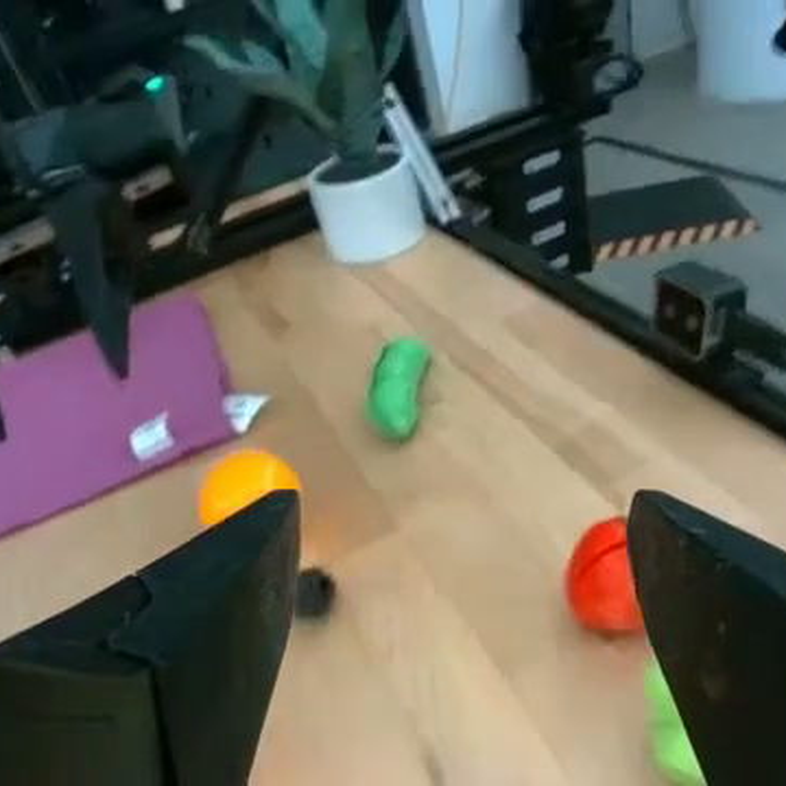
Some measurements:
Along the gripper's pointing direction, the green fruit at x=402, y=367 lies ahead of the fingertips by 331 mm.
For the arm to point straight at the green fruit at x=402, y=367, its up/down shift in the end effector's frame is 78 mm down.
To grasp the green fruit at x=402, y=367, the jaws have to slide left.
